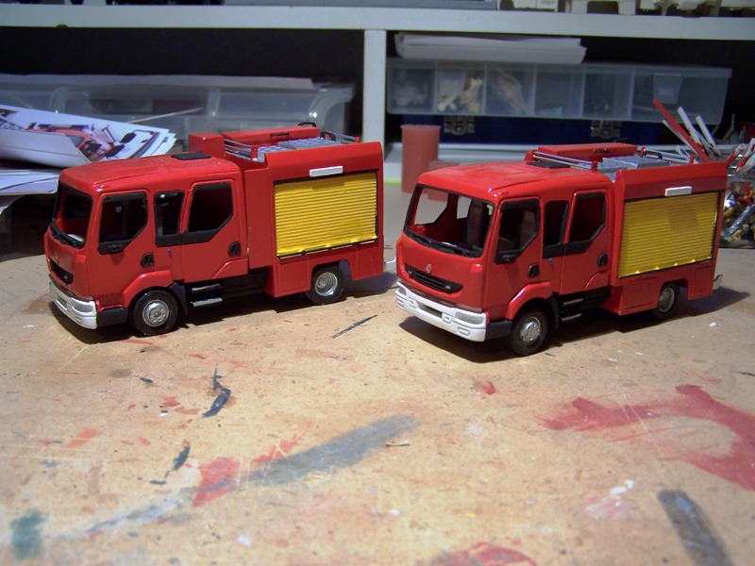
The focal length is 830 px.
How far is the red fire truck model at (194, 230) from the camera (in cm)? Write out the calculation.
Edges: (44, 257), (383, 198)
Physical span: about 14.7 cm
Span in pixels = sqrt((383 - 44)^2 + (257 - 198)^2) = 344 px
Distance from the camera = focal length * physical span / span in pixels = 830 * 14.7 / 344 = 35.5 cm
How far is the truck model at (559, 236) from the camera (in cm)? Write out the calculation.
Edges: (397, 244), (720, 244)
Physical span: about 13.4 cm
Span in pixels = 720 - 397 = 323 px
Distance from the camera = focal length * physical span / span in pixels = 830 * 13.4 / 323 = 34.4 cm
